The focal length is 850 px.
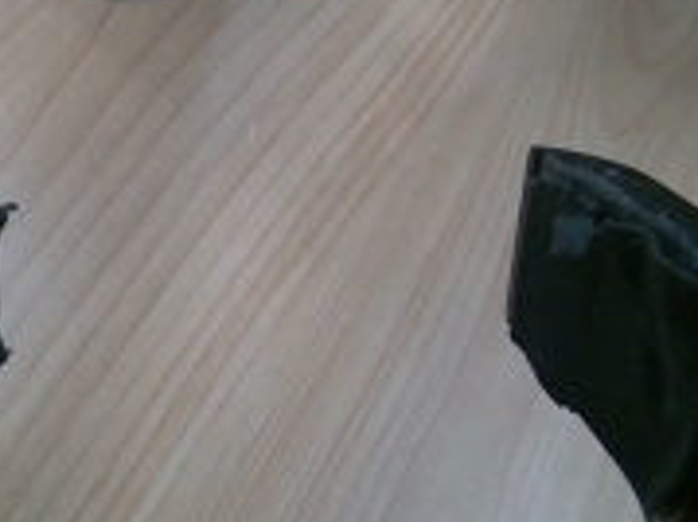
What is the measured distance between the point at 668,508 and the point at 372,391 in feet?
0.354

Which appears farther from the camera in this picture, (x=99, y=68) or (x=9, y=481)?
(x=99, y=68)

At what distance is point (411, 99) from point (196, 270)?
0.079m

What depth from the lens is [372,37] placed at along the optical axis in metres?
0.229

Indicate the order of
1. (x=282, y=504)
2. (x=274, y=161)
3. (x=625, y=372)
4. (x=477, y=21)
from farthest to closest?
1. (x=477, y=21)
2. (x=274, y=161)
3. (x=282, y=504)
4. (x=625, y=372)

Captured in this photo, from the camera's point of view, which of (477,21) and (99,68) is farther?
(477,21)

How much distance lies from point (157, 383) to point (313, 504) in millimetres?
40

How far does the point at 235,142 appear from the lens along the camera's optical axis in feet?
0.654

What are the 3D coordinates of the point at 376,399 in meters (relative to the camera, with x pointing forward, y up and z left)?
(0.193, -0.030, -0.005)

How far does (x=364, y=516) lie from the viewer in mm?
183

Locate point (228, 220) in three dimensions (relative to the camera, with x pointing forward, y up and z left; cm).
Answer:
(19.2, 0.9, 2.8)

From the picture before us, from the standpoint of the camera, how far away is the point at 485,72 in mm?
241

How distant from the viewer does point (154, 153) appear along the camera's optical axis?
0.189 metres

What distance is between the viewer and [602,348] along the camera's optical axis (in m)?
0.098

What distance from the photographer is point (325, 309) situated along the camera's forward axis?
195 millimetres

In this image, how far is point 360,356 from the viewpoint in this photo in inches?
7.67

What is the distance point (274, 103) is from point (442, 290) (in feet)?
0.197

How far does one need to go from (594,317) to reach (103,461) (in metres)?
0.103

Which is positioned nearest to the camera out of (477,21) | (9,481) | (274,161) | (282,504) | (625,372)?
(625,372)

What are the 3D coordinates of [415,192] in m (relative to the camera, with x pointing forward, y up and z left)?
(0.217, 0.017, -0.015)

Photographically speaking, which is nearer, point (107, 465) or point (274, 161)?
point (107, 465)

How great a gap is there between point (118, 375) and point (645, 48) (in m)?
0.190

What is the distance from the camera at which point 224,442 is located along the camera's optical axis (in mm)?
174
